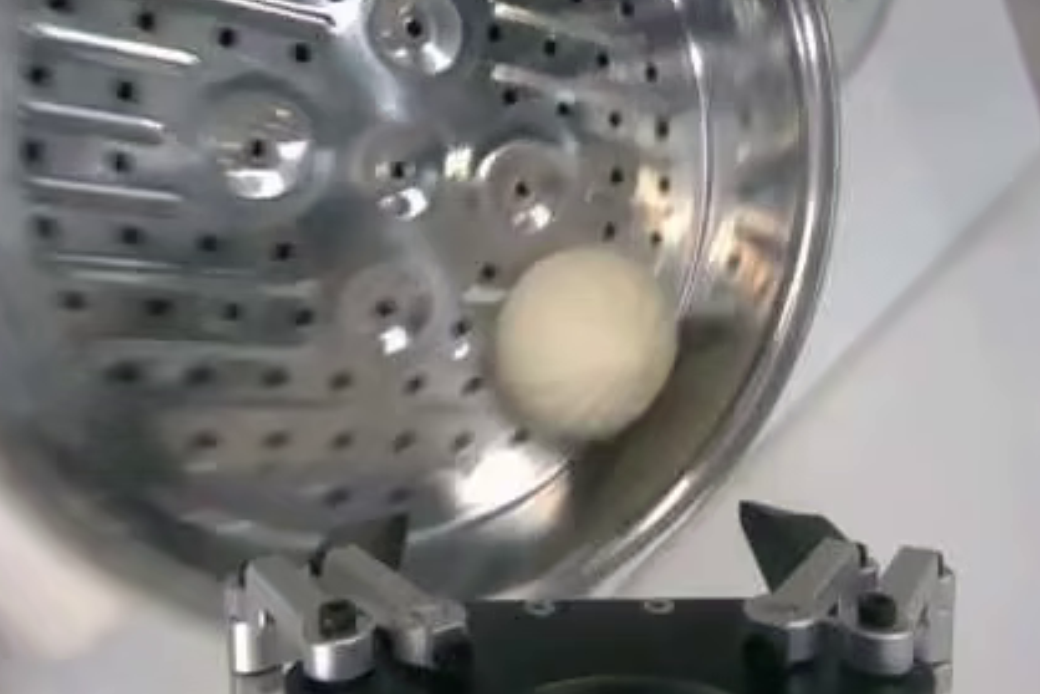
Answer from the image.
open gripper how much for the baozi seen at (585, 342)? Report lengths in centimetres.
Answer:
7.2 centimeters
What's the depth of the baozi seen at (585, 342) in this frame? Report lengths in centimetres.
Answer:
31.6 centimeters
